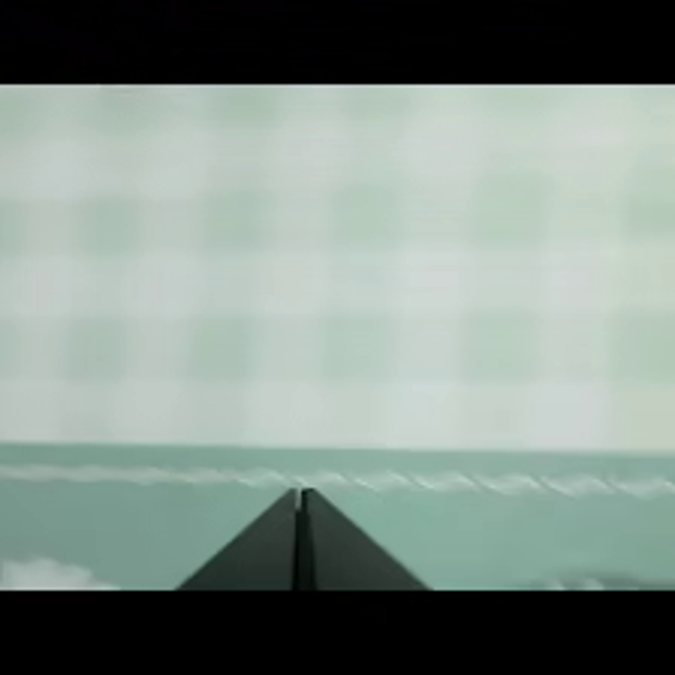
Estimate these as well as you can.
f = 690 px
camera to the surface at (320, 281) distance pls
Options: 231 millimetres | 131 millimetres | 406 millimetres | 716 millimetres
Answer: 406 millimetres
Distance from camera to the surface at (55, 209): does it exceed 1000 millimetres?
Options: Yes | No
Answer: No
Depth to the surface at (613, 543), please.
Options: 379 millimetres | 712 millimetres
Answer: 379 millimetres
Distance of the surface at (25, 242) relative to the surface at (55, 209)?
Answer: 29 millimetres.
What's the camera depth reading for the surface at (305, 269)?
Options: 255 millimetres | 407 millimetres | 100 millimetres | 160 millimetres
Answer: 407 millimetres
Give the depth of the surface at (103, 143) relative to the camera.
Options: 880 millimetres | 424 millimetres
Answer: 424 millimetres
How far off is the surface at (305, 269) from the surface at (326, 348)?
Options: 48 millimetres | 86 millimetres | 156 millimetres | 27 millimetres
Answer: 48 millimetres
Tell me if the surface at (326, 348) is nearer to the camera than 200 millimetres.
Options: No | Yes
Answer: No
